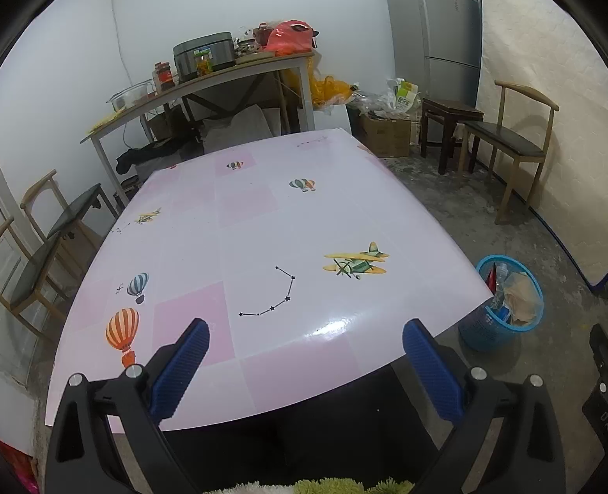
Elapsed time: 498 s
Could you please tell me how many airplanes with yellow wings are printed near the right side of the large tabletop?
There is one airplane with yellow wings printed there.
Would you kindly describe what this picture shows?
A wide-angle view from a gripper shows a pink and white table surface printed with balloons and airplanes, in a room with wooden chairs, a blue bin and a cluttered side table.
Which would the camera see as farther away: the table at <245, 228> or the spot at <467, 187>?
the spot at <467, 187>
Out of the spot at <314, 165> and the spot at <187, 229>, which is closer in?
the spot at <187, 229>
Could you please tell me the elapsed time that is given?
498 seconds
